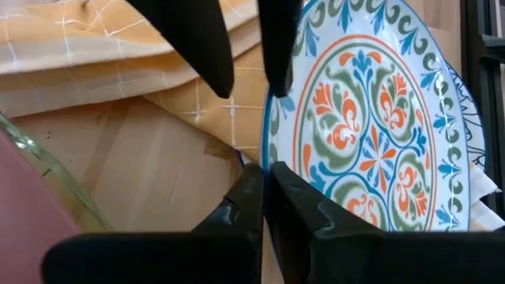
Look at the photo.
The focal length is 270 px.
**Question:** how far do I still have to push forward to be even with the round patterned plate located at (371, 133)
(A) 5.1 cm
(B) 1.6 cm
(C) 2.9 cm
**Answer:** (A) 5.1 cm

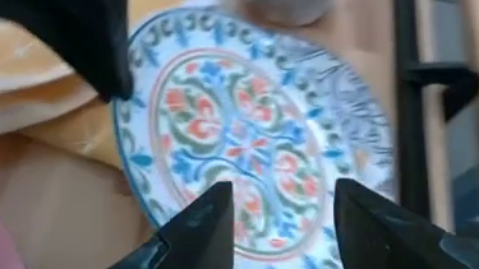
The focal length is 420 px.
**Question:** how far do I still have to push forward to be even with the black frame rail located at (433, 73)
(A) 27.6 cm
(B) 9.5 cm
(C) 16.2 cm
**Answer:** (A) 27.6 cm

